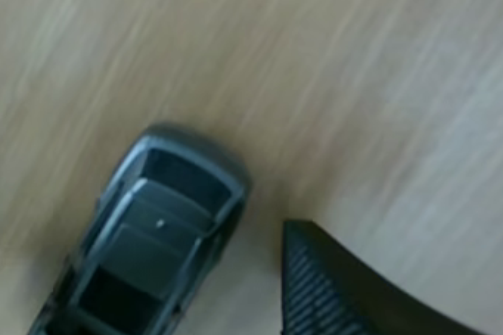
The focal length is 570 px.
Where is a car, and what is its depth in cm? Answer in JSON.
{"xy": [170, 205], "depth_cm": 10.7}
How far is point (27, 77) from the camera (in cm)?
12.2
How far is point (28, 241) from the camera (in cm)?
12.9
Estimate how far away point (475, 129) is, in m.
0.120
